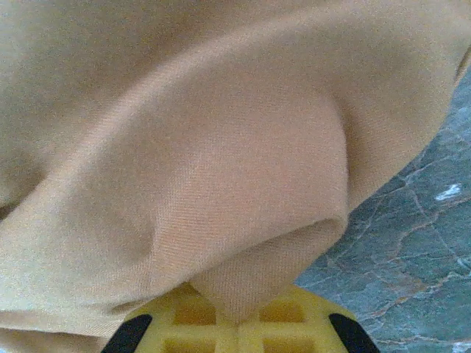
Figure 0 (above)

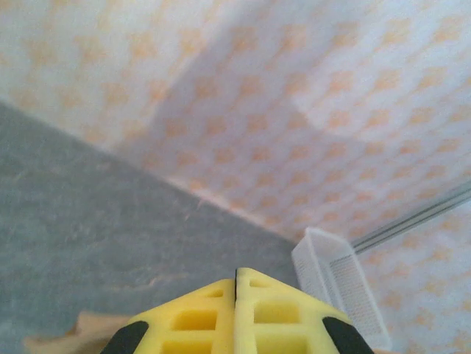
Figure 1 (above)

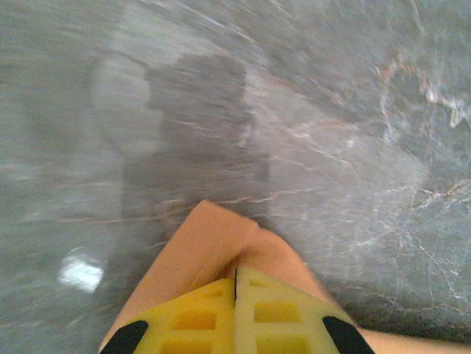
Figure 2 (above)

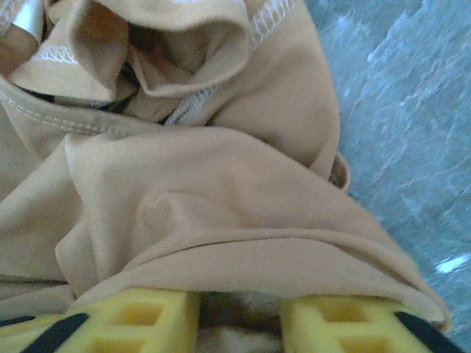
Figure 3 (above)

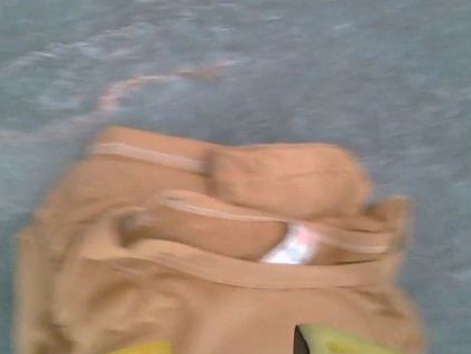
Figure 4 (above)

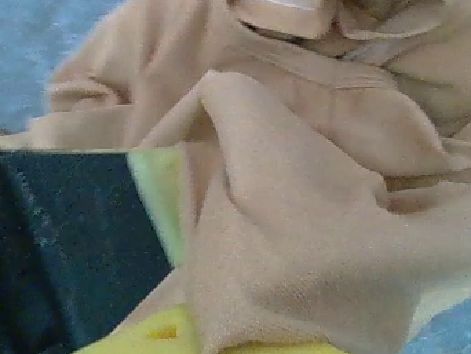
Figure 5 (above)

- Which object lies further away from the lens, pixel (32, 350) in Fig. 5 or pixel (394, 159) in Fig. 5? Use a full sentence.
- Looking at pixel (32, 350) in Fig. 5 and pixel (394, 159) in Fig. 5, the one further back is pixel (394, 159) in Fig. 5.
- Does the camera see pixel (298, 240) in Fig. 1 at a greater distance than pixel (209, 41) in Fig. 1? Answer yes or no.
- yes
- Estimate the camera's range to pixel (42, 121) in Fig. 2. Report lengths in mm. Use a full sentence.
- Pixel (42, 121) in Fig. 2 appears at a camera distance of 88 mm.
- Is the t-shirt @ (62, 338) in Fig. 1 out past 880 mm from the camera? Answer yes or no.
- no
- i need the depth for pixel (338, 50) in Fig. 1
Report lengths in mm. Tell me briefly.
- Pixel (338, 50) in Fig. 1 is at a depth of 546 mm.
